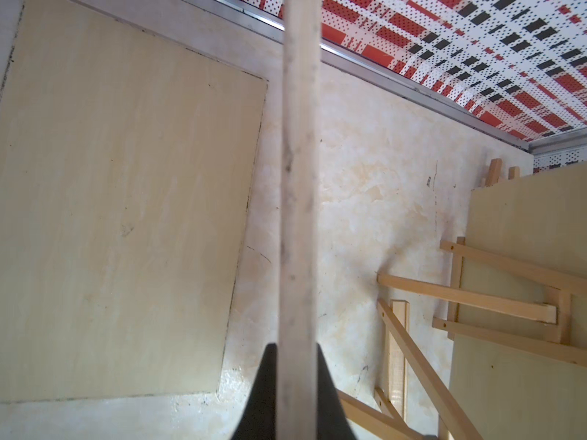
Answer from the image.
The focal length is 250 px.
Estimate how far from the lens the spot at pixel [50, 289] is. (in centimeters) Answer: 29.2 centimeters
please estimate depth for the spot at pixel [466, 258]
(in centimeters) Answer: 46.7 centimeters
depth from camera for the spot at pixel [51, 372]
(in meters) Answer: 0.292 meters
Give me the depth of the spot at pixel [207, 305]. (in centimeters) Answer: 35.6 centimeters
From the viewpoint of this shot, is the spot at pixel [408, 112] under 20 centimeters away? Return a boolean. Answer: false
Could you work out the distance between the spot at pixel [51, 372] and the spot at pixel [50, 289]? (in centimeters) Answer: 9.2 centimeters
